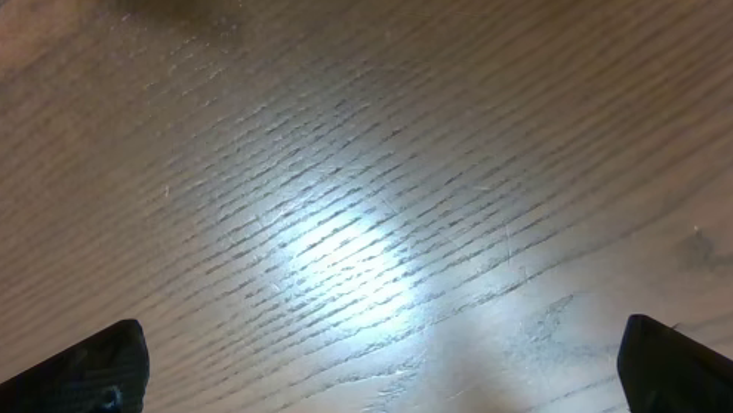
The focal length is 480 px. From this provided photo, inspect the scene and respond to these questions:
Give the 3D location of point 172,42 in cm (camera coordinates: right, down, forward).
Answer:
(-6.1, -5.2, 15.0)

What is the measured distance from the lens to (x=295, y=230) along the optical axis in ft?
0.594

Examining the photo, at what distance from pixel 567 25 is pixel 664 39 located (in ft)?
0.113

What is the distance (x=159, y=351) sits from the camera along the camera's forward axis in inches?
8.00

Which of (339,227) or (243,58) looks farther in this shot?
(339,227)

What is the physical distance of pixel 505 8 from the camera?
0.149m

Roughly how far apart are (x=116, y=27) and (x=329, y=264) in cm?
10.8

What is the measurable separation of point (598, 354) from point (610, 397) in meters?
0.029

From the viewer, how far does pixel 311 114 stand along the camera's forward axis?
16.2 centimetres

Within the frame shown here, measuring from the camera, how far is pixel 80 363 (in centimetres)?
8.0

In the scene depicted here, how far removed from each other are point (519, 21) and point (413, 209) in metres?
0.074

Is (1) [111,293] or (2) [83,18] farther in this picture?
(1) [111,293]

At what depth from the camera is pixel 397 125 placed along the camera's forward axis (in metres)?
0.165

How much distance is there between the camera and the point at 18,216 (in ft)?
0.571

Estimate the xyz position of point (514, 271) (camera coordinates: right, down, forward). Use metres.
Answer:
(0.060, 0.026, 0.193)

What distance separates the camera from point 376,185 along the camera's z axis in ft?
0.572

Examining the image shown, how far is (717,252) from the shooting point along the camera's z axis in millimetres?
194

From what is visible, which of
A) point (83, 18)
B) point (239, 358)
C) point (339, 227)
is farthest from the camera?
point (239, 358)

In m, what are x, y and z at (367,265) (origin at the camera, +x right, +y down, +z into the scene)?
(0.001, 0.023, 0.189)

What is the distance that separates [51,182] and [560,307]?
0.201 metres

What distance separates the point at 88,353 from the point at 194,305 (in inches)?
4.52

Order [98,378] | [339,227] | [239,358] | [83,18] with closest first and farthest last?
[98,378], [83,18], [339,227], [239,358]

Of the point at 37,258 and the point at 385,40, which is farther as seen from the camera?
the point at 37,258
